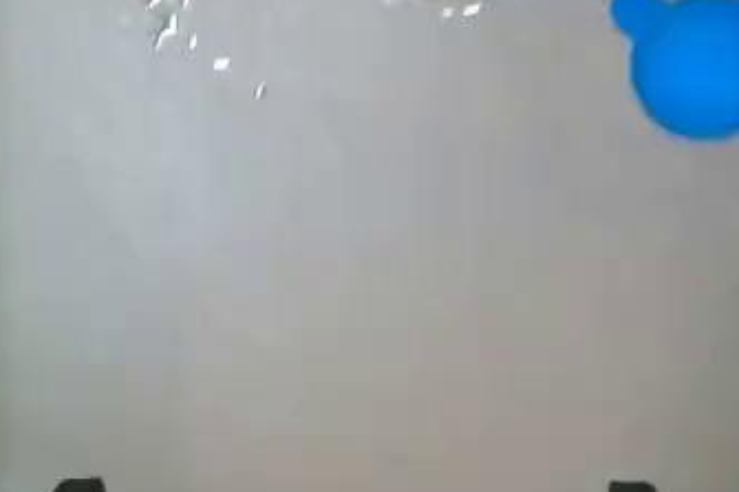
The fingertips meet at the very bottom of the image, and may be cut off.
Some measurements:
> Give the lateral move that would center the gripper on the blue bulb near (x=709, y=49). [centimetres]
Should be 7.3 centimetres right.
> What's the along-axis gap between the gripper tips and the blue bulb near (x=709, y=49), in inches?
The blue bulb near (x=709, y=49): 1.5 inches.
